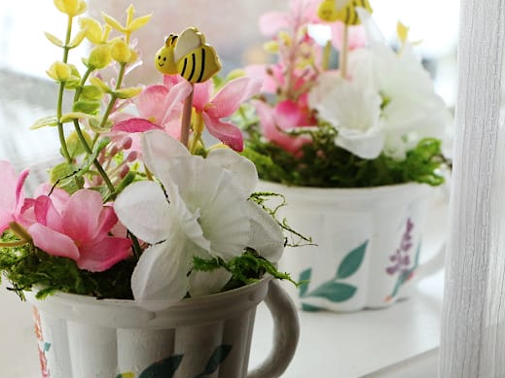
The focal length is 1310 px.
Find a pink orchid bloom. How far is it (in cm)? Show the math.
Location: (79, 230)
Edge pixels: (33, 208), (129, 253)
Apparent size = √((129 - 33)² + (253 - 208)²) = 106 px
Real size ≈ 4.1 cm
Depth = focal length · real size / apparent size = 1310 · 4.1 / 106 = 50.7 cm
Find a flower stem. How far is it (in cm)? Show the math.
Location: (61, 98)
Edge pixels: (67, 160), (69, 17)
Apparent size = √((69 - 67)² + (160 - 17)²) = 143 px
Real size ≈ 5.6 cm
Depth = focal length · real size / apparent size = 1310 · 5.6 / 143 = 51.3 cm
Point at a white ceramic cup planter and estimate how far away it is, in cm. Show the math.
Location: (157, 360)
Edge pixels: (44, 376), (297, 341)
Apparent size = √((297 - 44)² + (376 - 341)²) = 255 px
Real size ≈ 10.4 cm
Depth = focal length · real size / apparent size = 1310 · 10.4 / 255 = 53.4 cm
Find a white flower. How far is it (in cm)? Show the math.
Location: (192, 219)
Edge pixels: (159, 308), (221, 149)
Apparent size = √((221 - 159)² + (308 - 149)²) = 171 px
Real size ≈ 6.4 cm
Depth = focal length · real size / apparent size = 1310 · 6.4 / 171 = 49.0 cm
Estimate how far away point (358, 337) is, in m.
0.679
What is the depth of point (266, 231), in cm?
50.8
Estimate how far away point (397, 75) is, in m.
0.671
